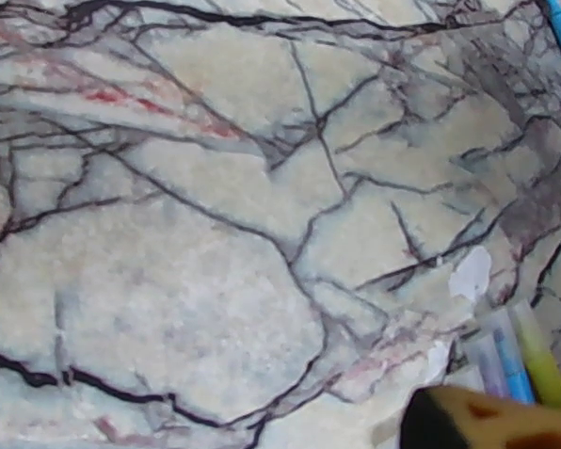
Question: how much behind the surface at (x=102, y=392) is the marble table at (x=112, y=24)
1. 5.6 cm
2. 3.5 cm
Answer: 2.

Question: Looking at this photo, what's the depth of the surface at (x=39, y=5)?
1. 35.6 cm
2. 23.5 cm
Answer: 2.

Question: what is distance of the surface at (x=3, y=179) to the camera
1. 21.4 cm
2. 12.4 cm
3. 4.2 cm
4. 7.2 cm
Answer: 1.

